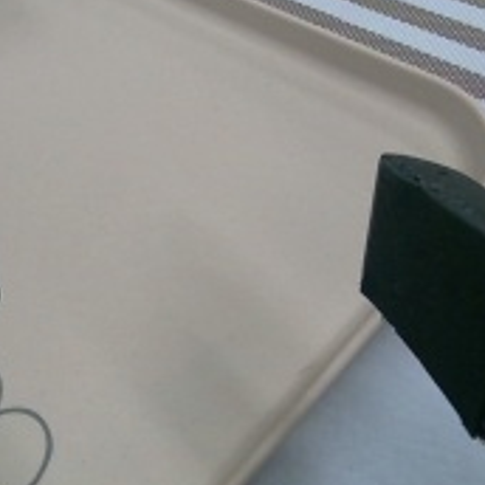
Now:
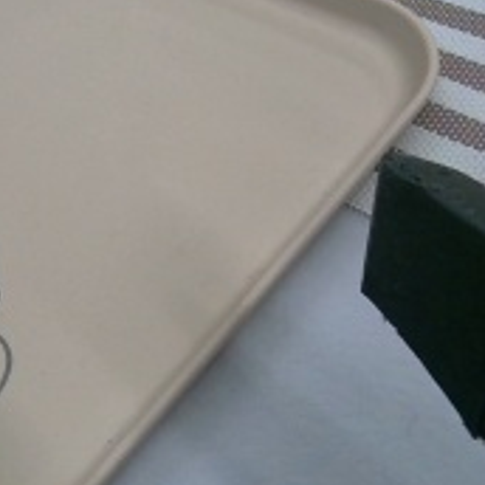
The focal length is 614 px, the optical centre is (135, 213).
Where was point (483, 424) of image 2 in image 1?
on the gripper
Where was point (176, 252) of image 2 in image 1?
[225, 337]
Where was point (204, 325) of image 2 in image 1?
[254, 420]
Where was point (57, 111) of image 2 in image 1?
[104, 176]
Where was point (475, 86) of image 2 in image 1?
out of view
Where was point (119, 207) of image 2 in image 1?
[167, 284]
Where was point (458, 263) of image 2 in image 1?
on the gripper
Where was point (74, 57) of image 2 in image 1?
[122, 120]
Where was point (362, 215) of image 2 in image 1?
hidden
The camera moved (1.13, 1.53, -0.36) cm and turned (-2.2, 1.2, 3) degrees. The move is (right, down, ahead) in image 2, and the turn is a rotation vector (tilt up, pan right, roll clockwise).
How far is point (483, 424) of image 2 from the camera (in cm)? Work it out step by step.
In image 1: it moves with the camera, so can't triangulate
Depth ≈ 8.1 cm
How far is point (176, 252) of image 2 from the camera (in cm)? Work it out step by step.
In image 1: (225, 337)
Lens distortion: small
Corrected for the turn = (225, 337) rotated by (2.2, -1.2, -3) degrees = (217, 308)
Shift in y = 308 - 252 = 56 px
Pixels from centre = 308 - 213 = 95 px
Depth = (focal length * move down - pixels from centre * move ahead) / shift = (614 * 1.53 - 95 * (-0.36)) / 56 = (939.42 - (-34.2)) / 56 = 973.62 / 56 = 17.4 cm
